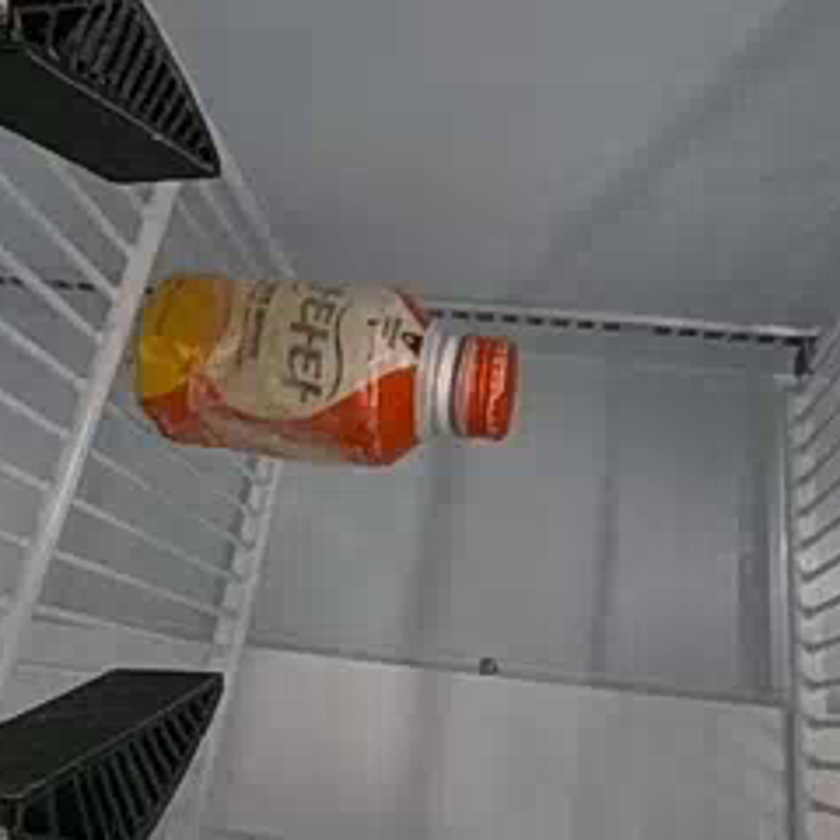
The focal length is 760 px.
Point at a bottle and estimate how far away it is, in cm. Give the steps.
Pixel: (299, 372)
Opposite edges: (139, 358), (516, 387)
Span in pixels = √((516 - 139)² + (387 - 358)²) = 378 px
Physical span ≈ 12.7 cm
Depth = focal length · physical span / span in pixels = 760 · 12.7 / 378 = 25.5 cm
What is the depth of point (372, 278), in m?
0.40
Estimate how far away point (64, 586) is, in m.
0.40
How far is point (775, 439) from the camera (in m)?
0.43
